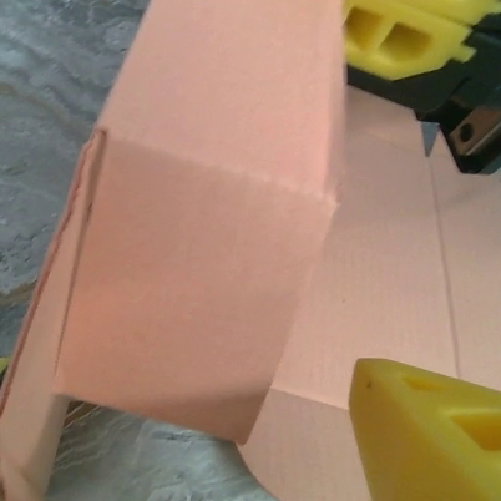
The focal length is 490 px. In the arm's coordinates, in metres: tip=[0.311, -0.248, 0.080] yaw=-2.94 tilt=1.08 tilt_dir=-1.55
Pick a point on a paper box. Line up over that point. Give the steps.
Paper box: pixel (214, 277)
Spot straight below the gripper: (189, 386)
Offset right in the picture ~ -0.004 m
Offset up in the picture ~ 0.010 m
Picture right, in the arm's axes = (cos(yaw), sin(yaw)) = (cos(-2.94), sin(-2.94)) = (-0.980, -0.200)
Picture up, in the arm's axes = (-sin(yaw), cos(yaw)) = (0.200, -0.980)
Move = offset right * picture right + offset up * picture up = -0.004 * (-0.980, -0.200) + 0.010 * (0.200, -0.980) = (0.006, -0.009) m
Goal = tip + move = (0.311, -0.248) + (0.006, -0.009) = (0.317, -0.257) m
Distance to move = sqrt(0.006**2 + (-0.009)**2) = 0.011 m
Lined up before moving (within 0.02 m)? 0.011 < 0.02, so yes
